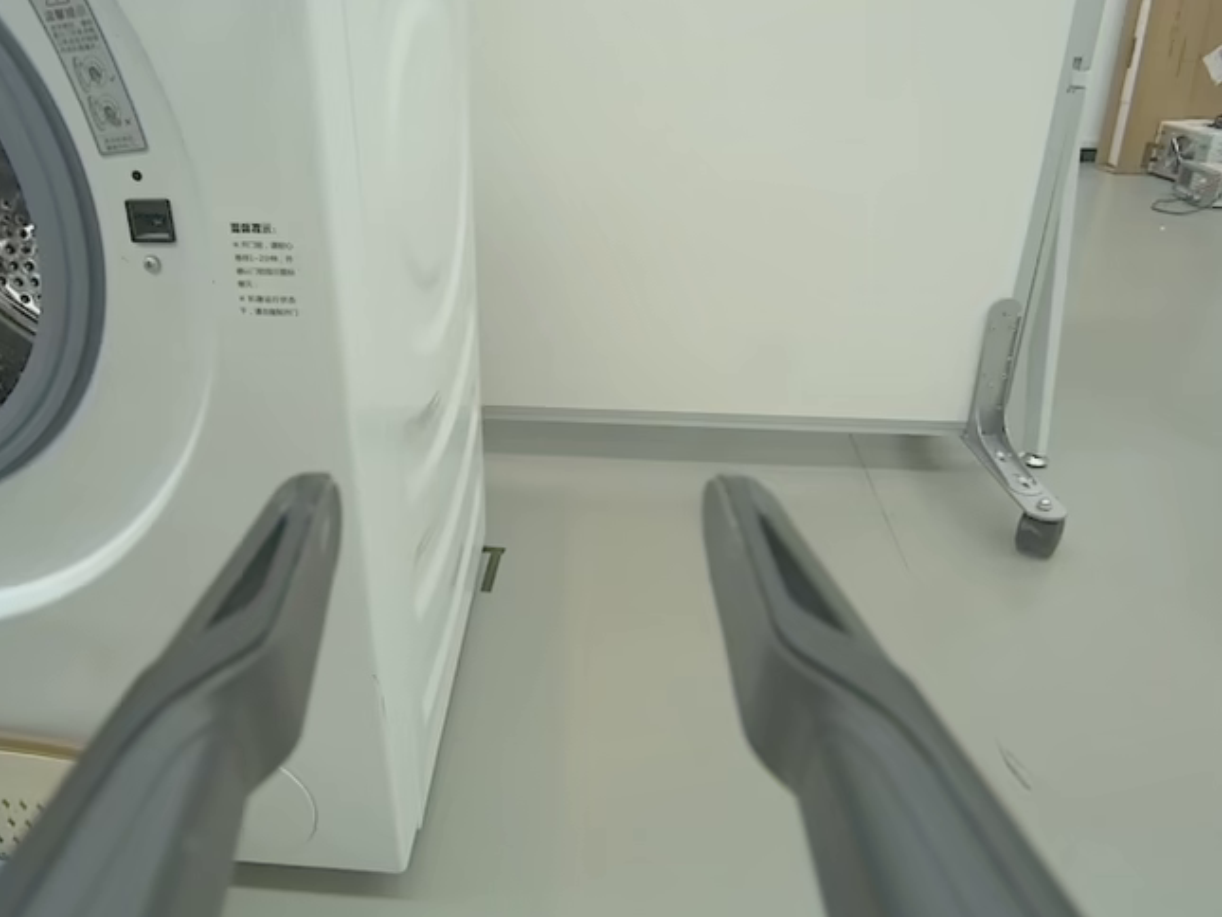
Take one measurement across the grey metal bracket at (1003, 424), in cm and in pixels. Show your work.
Physical span: about 25.2 cm
Endpoints: (985, 332), (1030, 553)
Span in the image = sqrt((1030 - 985)^2 + (553 - 332)^2) = 226 px
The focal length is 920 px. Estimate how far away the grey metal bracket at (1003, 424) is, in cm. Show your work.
Depth = focal length * physical span / span in the image = 920 * 25.2 / 226 = 102.6 cm
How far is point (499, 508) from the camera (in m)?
1.096
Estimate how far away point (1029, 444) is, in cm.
107.6
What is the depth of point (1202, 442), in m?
1.167
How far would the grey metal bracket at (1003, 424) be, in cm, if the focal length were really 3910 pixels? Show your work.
Depth = focal length * physical span / span in the image = 3910 * 25.2 / 226 = 436.0 cm
